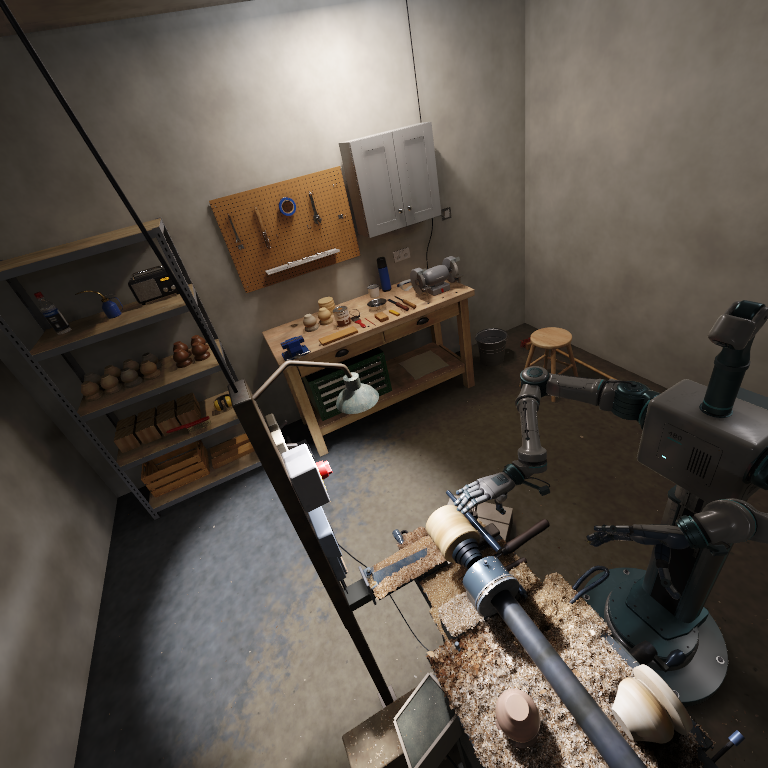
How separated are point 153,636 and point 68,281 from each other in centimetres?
210.3

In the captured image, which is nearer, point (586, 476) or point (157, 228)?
point (157, 228)

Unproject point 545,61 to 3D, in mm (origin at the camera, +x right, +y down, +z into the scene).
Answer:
(1139, -2275, 2847)

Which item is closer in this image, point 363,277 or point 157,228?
point 157,228

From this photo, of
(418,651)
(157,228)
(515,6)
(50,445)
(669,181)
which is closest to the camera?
(418,651)

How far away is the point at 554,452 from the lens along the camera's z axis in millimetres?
2691

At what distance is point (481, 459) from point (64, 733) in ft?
8.274

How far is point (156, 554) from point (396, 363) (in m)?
2.243

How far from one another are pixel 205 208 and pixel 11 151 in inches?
36.60

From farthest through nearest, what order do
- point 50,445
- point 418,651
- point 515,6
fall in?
point 515,6 > point 50,445 > point 418,651

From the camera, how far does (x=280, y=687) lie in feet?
6.110

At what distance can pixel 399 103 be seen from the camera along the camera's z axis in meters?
2.762

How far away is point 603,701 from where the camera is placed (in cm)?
85.1

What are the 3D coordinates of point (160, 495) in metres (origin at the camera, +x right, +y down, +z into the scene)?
(-1.626, 0.811, 2.937)

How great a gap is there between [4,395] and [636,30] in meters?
4.182

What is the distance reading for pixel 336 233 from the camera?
2951 mm

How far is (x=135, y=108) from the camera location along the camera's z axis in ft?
7.272

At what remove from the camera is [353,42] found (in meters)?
2.499

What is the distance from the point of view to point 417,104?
9.229 feet

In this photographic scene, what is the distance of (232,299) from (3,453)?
1.538m

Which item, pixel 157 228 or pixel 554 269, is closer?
pixel 157 228

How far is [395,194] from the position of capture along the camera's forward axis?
2806 millimetres

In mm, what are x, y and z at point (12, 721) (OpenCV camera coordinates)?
(-1454, 1321, 1580)
